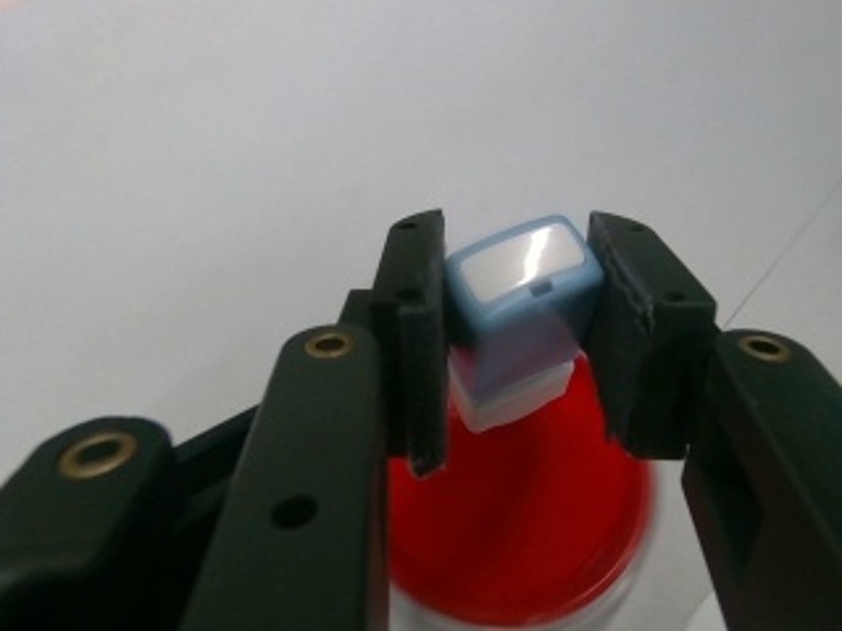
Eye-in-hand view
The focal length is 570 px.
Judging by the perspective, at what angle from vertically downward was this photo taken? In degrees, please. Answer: 32°
